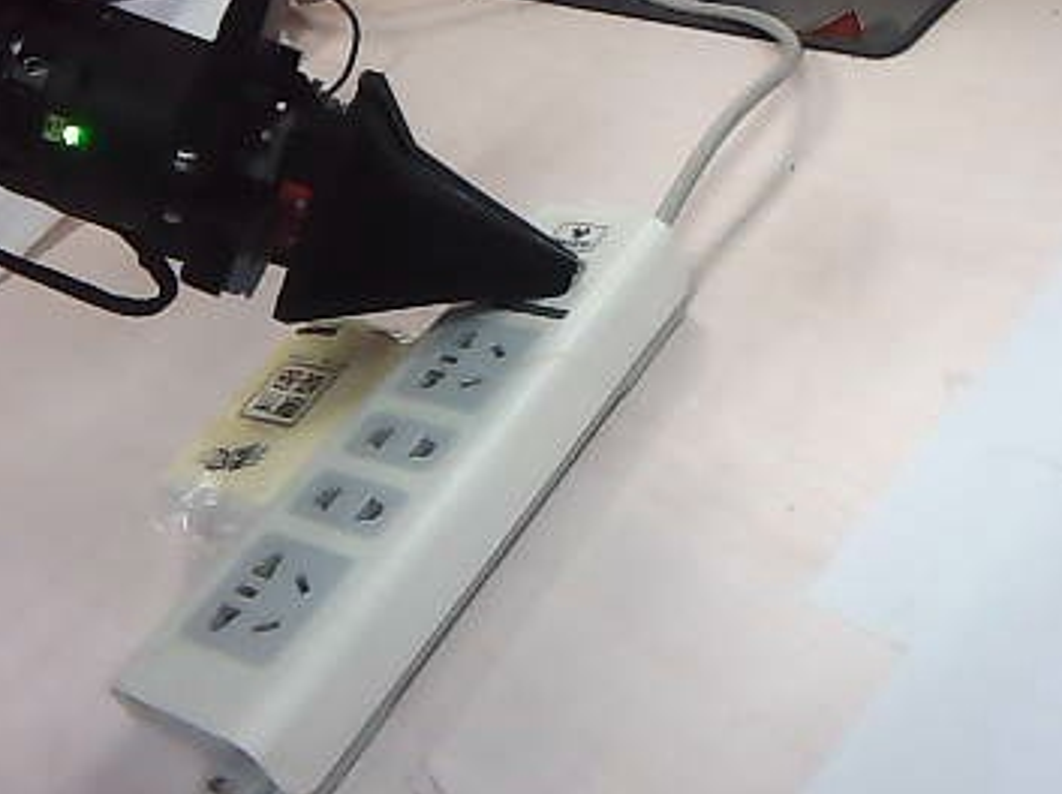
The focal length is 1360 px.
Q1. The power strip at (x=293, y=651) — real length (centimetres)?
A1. 19.6 centimeters

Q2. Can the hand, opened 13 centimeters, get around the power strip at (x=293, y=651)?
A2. yes

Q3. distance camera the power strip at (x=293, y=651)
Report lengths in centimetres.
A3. 33.2 centimeters

